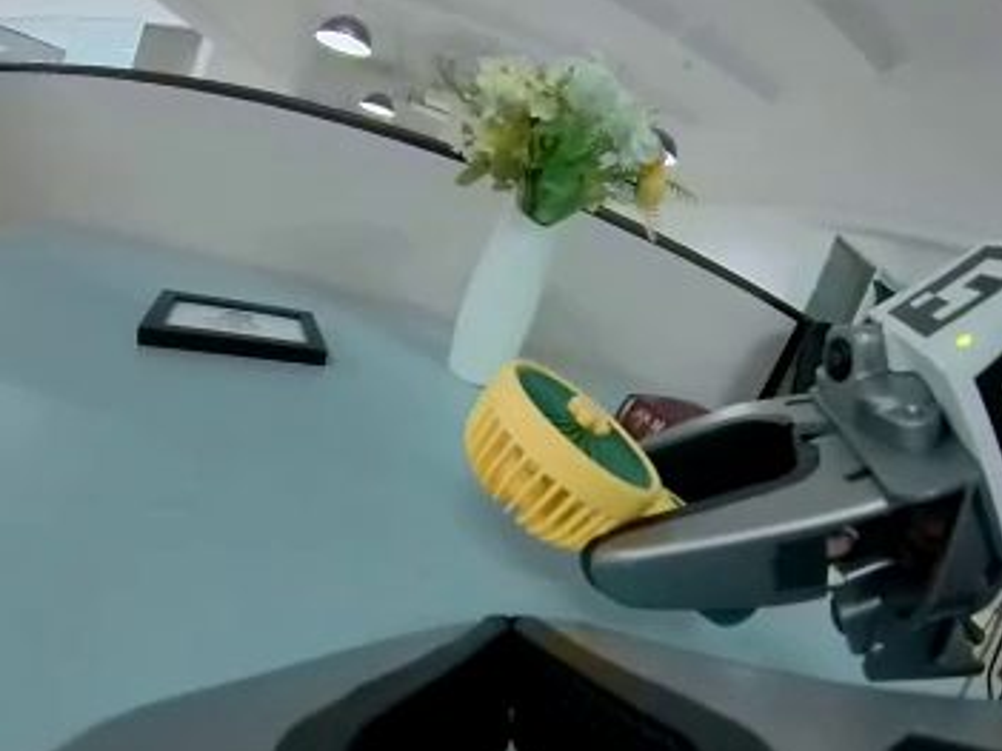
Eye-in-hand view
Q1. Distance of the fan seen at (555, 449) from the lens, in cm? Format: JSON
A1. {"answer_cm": 13.2}

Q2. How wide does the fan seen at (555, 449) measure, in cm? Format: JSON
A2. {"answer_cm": 6.7}

